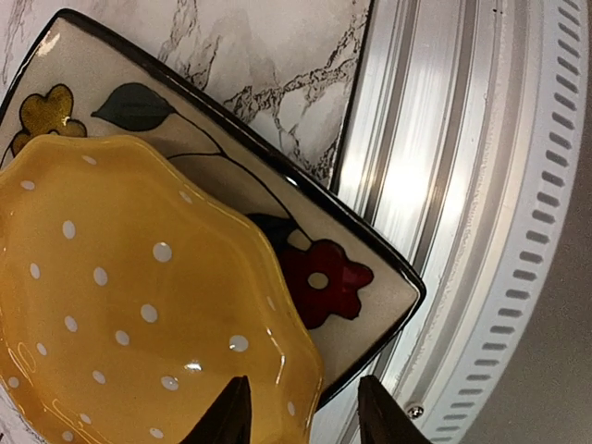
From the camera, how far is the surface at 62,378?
Somewhere near 12.2 centimeters.
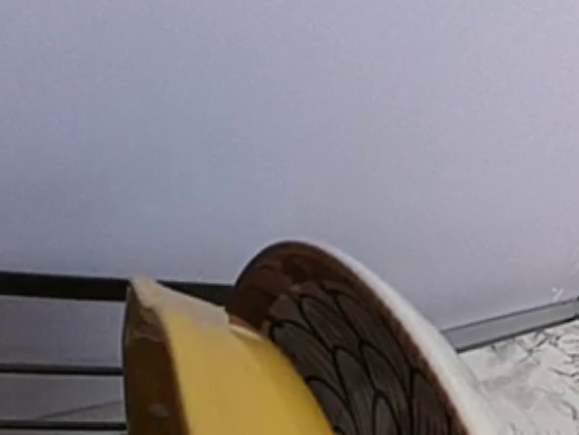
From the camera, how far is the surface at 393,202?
Somewhere near 39.3 centimeters.
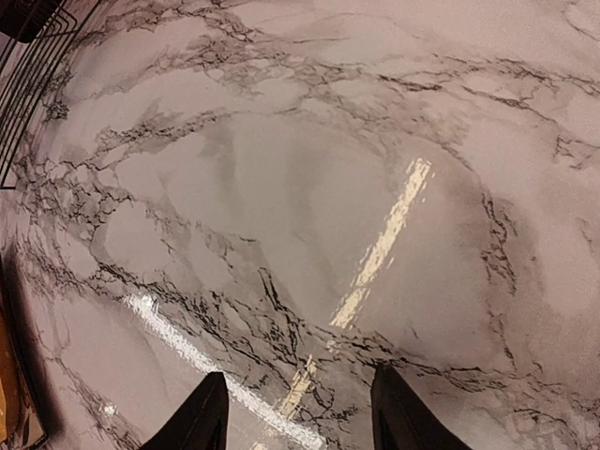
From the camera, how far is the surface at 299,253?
Somewhere near 14.3 centimeters.
